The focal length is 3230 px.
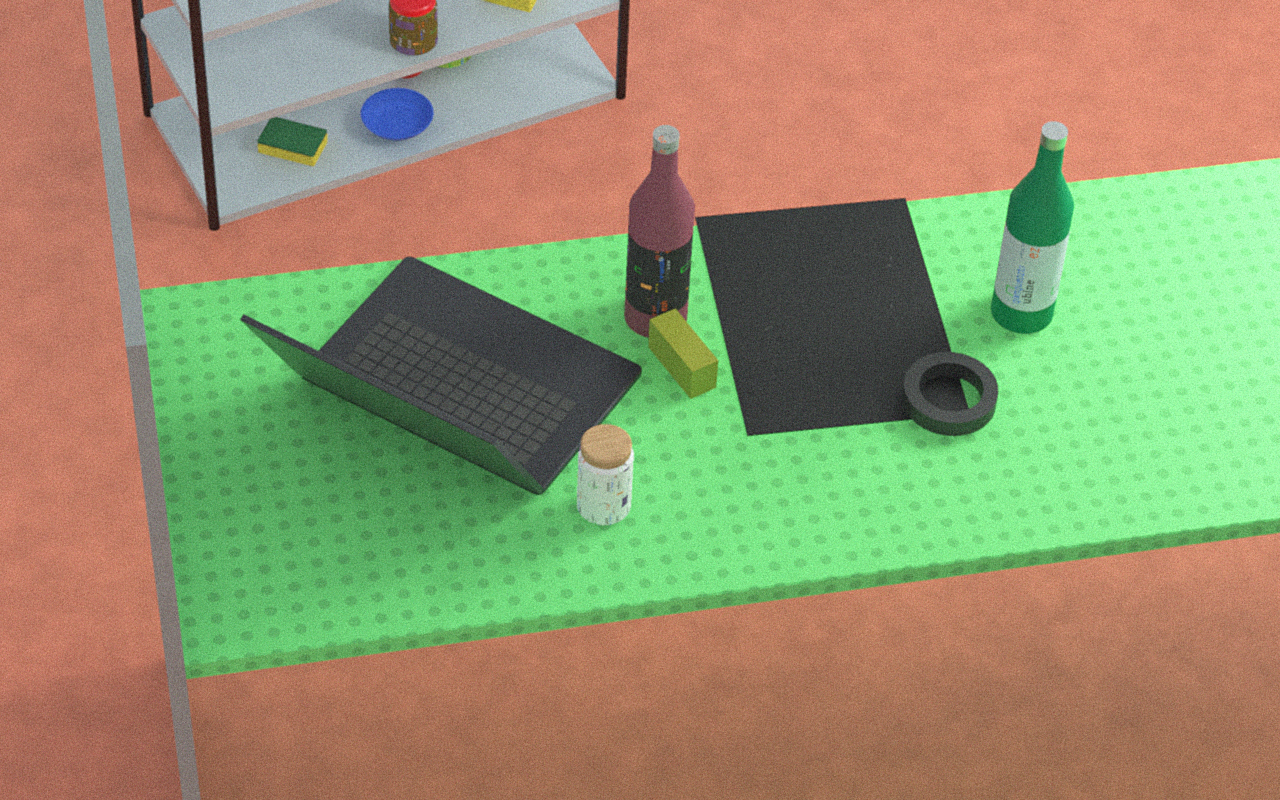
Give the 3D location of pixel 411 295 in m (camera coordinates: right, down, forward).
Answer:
(-0.273, -0.125, 3.863)

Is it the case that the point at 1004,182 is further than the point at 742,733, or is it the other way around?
the point at 1004,182

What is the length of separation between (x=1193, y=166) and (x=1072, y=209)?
1460 millimetres

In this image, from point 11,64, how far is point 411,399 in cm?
193.5

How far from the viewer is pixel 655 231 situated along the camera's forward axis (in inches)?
146.09

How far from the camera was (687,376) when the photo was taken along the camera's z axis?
12.361 ft

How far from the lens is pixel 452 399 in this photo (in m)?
3.757

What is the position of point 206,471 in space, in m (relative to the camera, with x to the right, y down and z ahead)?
(-0.494, 0.082, 3.688)

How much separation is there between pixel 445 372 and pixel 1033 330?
0.706 m

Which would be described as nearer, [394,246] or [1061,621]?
[1061,621]

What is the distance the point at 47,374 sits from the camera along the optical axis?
187.98 inches

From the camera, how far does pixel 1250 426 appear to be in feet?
12.430

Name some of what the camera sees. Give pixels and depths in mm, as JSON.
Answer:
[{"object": "jar", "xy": [605, 474], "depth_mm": 3583}, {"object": "block", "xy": [683, 353], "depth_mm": 3768}]

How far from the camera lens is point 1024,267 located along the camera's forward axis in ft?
12.434

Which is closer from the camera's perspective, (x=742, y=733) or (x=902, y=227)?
(x=902, y=227)

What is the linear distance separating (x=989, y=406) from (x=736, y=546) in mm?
357

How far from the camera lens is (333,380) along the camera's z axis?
366.3 cm

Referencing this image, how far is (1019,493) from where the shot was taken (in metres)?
3.709
